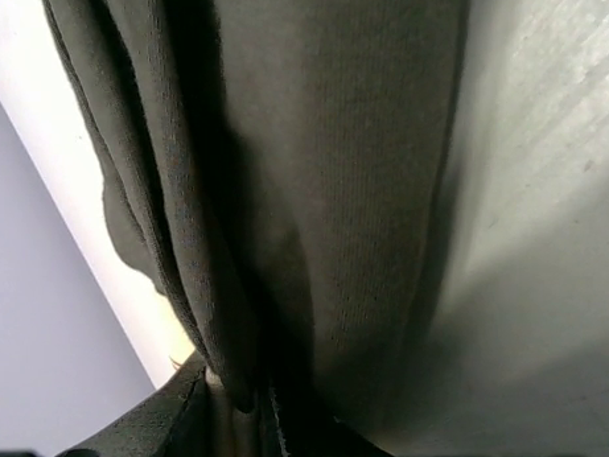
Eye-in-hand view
In this photo, of the surface at column 308, row 350 and the surface at column 124, row 233, the more distant one is the surface at column 124, row 233.
As the crow flies, the surface at column 432, row 140 to the surface at column 515, row 283 is 2.3 cm.
A straight line from the surface at column 254, row 416 to the surface at column 308, row 350 would be 2.0 cm long.
The camera is separated from the surface at column 463, row 451 by 9.7 cm.
